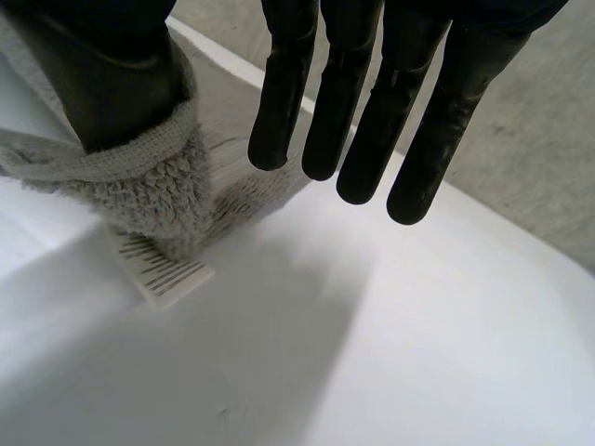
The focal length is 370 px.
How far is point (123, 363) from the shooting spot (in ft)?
0.380

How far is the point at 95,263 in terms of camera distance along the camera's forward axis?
140 millimetres

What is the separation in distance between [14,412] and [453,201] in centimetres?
50.4

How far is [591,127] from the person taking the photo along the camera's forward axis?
50.9 centimetres

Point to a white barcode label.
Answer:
(172, 270)

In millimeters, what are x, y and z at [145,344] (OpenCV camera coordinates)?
(-51, 42, 124)

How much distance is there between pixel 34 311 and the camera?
0.116m

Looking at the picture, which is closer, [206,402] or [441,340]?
[206,402]

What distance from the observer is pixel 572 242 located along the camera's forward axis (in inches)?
22.29

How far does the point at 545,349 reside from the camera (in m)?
0.259

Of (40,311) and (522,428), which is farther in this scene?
(522,428)

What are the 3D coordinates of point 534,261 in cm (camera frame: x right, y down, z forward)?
(29.2, 5.1, 44.2)

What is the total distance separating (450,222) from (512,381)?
220 mm

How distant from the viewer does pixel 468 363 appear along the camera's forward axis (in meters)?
0.203

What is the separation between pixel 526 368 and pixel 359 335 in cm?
12.9

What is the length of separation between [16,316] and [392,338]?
161mm

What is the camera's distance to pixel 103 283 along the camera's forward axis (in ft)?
0.443
